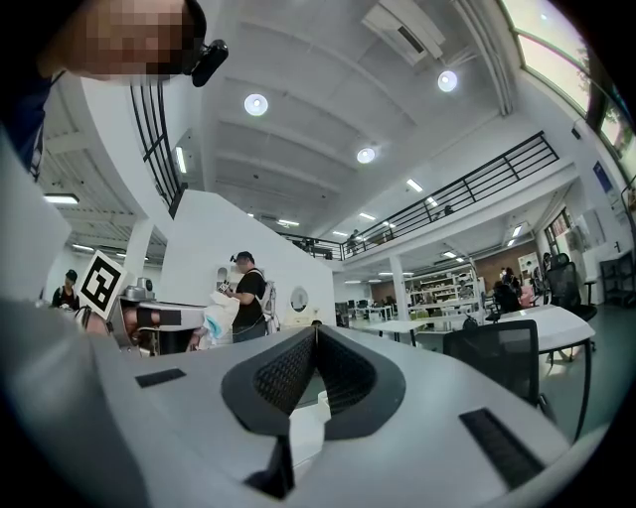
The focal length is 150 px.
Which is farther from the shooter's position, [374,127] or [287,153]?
[287,153]

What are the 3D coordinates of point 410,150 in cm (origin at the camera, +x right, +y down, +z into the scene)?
(316.6, -346.3, 401.3)

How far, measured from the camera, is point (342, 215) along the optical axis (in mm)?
7491

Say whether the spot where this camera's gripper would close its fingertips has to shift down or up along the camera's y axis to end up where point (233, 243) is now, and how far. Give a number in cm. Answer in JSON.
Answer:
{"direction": "up", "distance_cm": 23.9}

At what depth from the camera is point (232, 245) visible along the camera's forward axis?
3.028 meters

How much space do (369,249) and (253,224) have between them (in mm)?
3844

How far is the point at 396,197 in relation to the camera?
6288mm

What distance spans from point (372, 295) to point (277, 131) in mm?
9467

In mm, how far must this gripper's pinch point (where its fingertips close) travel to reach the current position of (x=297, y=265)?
3654

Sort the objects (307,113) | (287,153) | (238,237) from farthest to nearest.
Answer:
(287,153)
(307,113)
(238,237)

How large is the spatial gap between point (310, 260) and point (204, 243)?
2.570 m

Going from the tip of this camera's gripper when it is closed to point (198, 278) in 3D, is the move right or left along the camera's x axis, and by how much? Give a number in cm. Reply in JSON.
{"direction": "left", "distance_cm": 233.6}

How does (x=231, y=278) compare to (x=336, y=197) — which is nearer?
(x=231, y=278)

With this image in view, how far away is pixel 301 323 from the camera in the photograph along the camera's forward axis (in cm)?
320.3

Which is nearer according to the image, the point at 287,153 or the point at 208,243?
the point at 208,243

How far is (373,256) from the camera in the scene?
5.083 m

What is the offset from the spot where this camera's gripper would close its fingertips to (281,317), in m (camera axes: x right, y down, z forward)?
(-0.767, 1.352, 2.915)

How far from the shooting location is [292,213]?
8.193 m

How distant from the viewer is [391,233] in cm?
473.5

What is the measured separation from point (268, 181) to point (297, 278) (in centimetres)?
491.0

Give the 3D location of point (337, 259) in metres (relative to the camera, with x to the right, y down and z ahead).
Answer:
(0.916, 0.352, 6.907)

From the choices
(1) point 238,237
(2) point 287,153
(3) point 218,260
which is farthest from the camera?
(2) point 287,153

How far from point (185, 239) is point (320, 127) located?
5.203 metres

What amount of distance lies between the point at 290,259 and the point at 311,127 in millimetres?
4492

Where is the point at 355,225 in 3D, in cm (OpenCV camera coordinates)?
(216.4, -151.6, 839.7)

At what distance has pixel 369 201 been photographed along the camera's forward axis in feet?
20.019

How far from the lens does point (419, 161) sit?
12.953 ft
